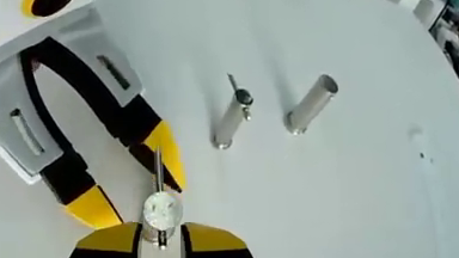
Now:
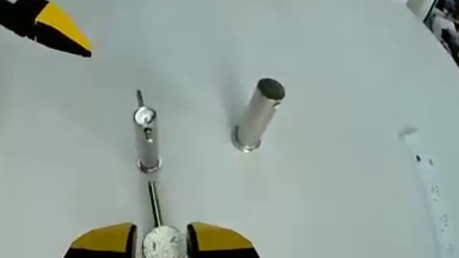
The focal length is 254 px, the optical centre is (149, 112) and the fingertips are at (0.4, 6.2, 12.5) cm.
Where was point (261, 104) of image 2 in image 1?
[319, 95]
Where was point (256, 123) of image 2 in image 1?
[312, 111]
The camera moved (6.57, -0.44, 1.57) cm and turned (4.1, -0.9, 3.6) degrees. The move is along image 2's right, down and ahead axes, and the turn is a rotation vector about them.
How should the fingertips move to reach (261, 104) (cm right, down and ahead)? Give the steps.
Match in image 1: (319, 95)
Lens distortion: too large to triangulate
Depth by eye ~ 15.3 cm
Right of the camera ~ 7.2 cm
Down from the camera ~ -0.5 cm
Offset = (right, down, depth) - fingertips = (7.2, -0.5, 15.3) - (0.4, 6.2, 12.5) = (6.8, -6.7, 2.8) cm
If I closed now, would that point be between the fingertips? no
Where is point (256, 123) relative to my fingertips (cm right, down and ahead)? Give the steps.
Match in image 1: (312, 111)
Lens distortion: too large to triangulate
Depth by eye ~ 16.7 cm
Right of the camera ~ 7.5 cm
Down from the camera ~ 0.8 cm
Offset = (right, down, depth) - fingertips = (7.5, 0.8, 16.7) - (0.4, 6.2, 12.5) = (7.1, -5.4, 4.2) cm
If I closed now, would that point be between the fingertips? no
